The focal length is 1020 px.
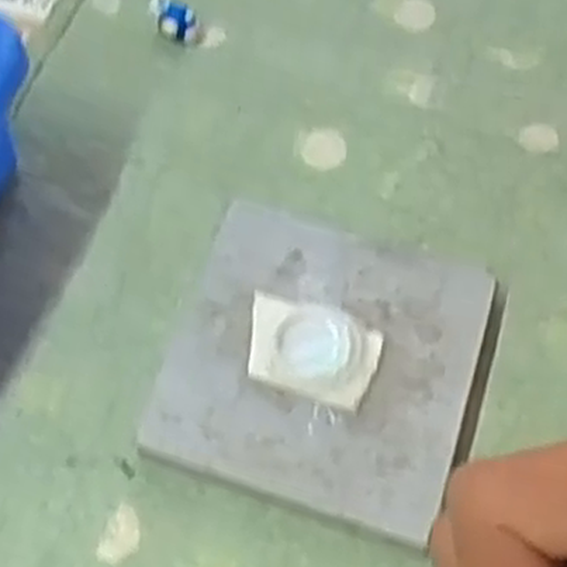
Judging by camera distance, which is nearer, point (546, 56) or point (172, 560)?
point (172, 560)

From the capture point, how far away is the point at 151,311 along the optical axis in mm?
351

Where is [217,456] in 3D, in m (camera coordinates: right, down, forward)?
(-0.021, 0.054, 0.317)

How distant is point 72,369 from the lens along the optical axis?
34.1cm

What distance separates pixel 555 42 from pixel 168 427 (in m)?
0.226

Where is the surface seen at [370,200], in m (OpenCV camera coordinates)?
(0.032, -0.031, 0.375)

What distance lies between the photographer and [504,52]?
1.356 ft

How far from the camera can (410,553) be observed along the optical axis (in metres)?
0.307

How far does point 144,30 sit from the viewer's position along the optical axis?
0.414 meters

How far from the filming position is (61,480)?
12.65 inches

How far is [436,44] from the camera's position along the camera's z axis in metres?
0.415

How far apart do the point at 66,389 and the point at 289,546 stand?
9.1 cm

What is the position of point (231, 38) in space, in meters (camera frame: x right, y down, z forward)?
(-0.021, -0.099, 0.414)

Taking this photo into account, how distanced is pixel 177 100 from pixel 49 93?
5.1 centimetres

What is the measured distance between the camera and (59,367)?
342 millimetres

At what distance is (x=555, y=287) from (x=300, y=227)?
9.2cm

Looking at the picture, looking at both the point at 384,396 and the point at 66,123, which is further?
the point at 66,123

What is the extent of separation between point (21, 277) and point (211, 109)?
98 millimetres

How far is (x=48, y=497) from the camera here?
0.318 meters

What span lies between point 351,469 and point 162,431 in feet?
0.197

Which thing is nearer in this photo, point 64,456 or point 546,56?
point 64,456
